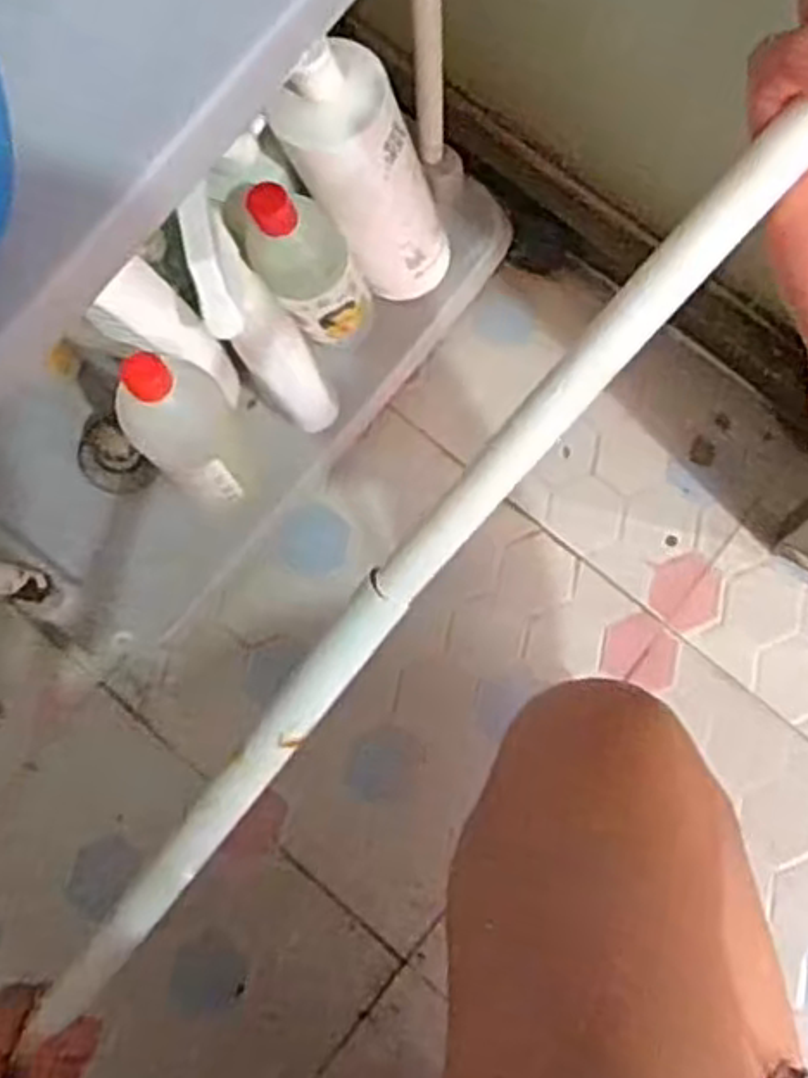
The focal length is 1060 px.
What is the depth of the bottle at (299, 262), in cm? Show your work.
Edge pixels: (244, 186), (359, 334)
True size: about 12.5 cm
Size in pixels = sqrt((359 - 244)^2 + (334 - 186)^2) = 187 px
Distance from the camera = focal length * true size / size in pixels = 1060 * 12.5 / 187 = 70.9 cm
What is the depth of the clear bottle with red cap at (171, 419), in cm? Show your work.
Edge pixels: (114, 395), (243, 489)
True size: about 10.2 cm
Size in pixels = sqrt((243 - 114)^2 + (489 - 395)^2) = 160 px
Distance from the camera = focal length * true size / size in pixels = 1060 * 10.2 / 160 = 67.6 cm
